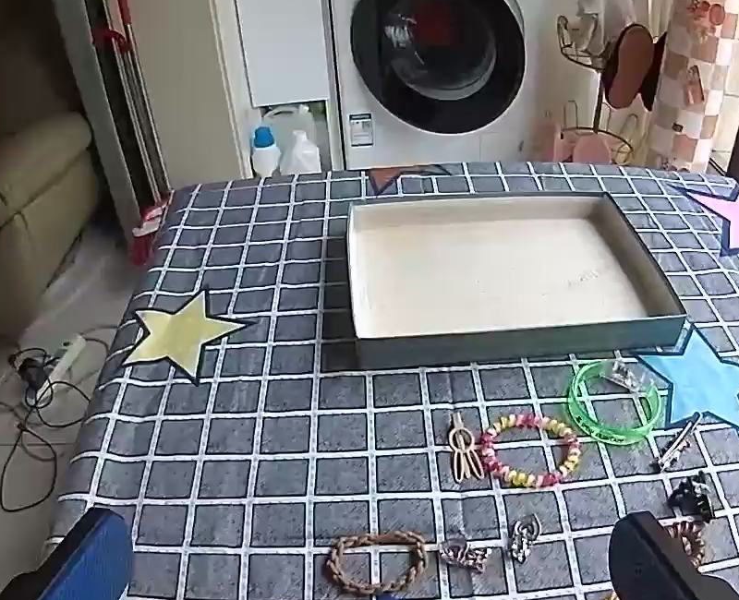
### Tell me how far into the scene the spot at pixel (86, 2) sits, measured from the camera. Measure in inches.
43.2

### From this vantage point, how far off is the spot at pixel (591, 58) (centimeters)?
139.9

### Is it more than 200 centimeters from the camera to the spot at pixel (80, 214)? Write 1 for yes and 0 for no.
0

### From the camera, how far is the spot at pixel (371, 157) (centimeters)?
173.2

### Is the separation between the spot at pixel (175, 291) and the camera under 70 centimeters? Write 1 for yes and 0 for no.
1

